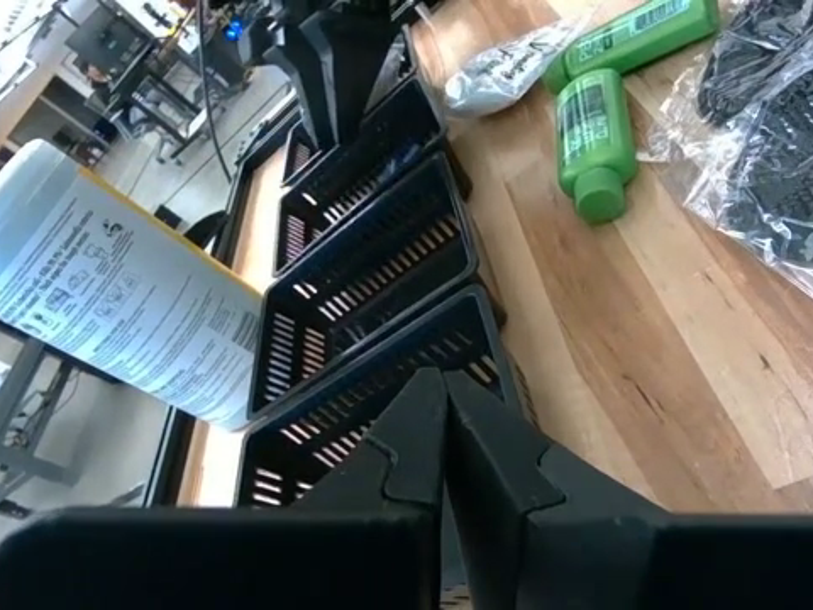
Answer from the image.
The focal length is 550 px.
the green bottle seen at (597, 144) lateral displacement from the jaws = right: 0.091 meters
Cam view up-or-down from the gripper axis for the green bottle seen at (597, 144) = up
remaining end effector advance to the green bottle seen at (597, 144) = 0.189 meters
